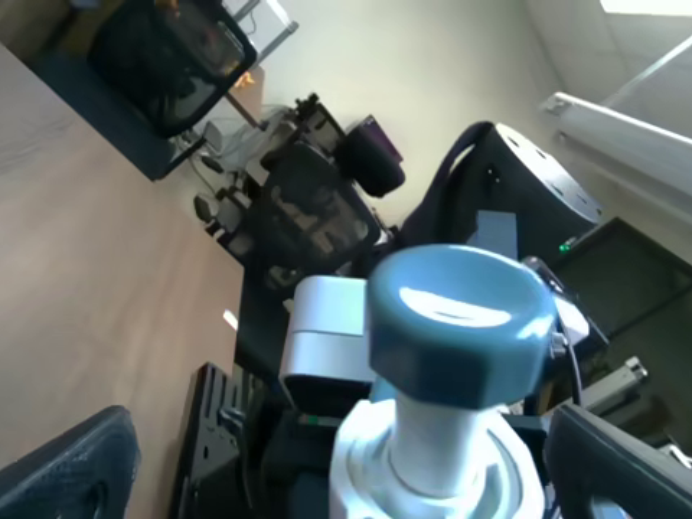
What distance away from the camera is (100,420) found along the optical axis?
8.7cm

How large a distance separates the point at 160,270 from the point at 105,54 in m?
1.170

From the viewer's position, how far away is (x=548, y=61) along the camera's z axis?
3547 millimetres

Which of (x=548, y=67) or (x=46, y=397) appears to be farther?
(x=548, y=67)

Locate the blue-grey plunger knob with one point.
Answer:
[459, 335]

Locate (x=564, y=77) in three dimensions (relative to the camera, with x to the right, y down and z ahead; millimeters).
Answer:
(1750, -1462, 3792)

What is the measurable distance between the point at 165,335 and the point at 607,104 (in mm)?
3819

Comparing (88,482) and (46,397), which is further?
(46,397)

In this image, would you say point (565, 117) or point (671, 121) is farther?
point (565, 117)

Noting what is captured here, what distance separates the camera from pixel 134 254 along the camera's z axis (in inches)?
25.56

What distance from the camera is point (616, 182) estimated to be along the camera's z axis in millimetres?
3709

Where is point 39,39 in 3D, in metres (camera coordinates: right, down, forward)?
(-0.895, -0.643, 1.326)

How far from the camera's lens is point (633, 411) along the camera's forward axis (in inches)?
129.28

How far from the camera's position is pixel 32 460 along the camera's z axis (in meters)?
0.072

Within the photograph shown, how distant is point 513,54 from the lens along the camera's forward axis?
11.348 feet

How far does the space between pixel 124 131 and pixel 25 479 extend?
154.4cm

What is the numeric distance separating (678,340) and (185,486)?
154.71 inches

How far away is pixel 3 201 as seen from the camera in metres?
0.503
